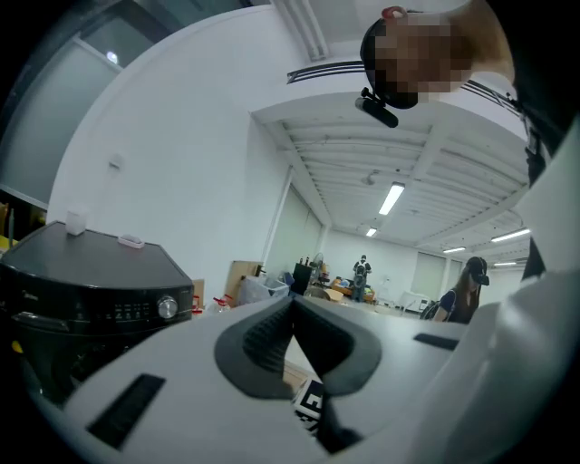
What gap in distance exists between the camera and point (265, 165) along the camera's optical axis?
5.334 feet

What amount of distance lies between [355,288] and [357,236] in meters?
2.18

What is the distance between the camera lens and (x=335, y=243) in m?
5.63

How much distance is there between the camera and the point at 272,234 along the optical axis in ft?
6.78

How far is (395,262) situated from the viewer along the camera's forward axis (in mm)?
4634

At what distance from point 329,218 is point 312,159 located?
10.902 feet

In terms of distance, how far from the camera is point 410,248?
14.805 feet

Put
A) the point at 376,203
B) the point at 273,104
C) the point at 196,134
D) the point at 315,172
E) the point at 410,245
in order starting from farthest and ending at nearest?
the point at 410,245 → the point at 376,203 → the point at 315,172 → the point at 273,104 → the point at 196,134

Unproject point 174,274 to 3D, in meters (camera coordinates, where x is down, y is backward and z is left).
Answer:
(0.148, -0.381, 0.403)

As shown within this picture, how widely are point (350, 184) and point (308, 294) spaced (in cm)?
228.9

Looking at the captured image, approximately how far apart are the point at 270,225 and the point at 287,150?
43.35 inches

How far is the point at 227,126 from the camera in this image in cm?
102.3

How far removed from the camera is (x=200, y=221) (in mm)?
1072

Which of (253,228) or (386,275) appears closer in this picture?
(253,228)

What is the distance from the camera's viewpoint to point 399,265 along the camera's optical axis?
455.4cm

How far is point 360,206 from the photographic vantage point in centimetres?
326.3

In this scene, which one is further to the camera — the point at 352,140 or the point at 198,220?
the point at 352,140

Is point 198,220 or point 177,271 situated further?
point 198,220

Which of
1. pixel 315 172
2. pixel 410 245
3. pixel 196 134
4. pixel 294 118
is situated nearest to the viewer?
pixel 196 134

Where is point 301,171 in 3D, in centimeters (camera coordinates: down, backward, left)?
(-110.3, -238.3, -20.1)

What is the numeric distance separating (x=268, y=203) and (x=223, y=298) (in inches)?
51.92

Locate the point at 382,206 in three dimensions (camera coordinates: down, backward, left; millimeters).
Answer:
(-465, -2186, -1677)

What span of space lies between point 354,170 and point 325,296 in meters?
2.28
